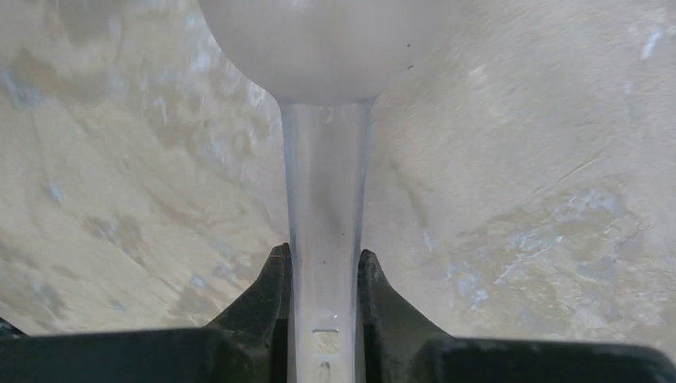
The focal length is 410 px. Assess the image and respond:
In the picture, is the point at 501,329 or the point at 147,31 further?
the point at 501,329

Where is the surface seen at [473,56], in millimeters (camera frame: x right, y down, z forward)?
(44, -44, 137)

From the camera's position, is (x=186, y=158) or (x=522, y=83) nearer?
(x=522, y=83)

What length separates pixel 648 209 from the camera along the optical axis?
0.16 meters

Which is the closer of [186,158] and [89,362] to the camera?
[89,362]

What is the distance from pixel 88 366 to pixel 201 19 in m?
0.13

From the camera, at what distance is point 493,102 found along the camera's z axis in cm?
14.3

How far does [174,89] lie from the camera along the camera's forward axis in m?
0.15

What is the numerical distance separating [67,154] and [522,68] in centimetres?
18.0

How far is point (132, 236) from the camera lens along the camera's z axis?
19.0cm

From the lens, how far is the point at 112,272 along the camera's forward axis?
0.664ft

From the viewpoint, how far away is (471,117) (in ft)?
0.48

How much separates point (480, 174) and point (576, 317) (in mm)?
88

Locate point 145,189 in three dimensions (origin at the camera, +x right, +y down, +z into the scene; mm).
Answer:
(-83, -1, 176)

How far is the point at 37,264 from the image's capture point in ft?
0.68

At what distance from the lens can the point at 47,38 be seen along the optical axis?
148mm

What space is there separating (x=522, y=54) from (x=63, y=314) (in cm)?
25.6
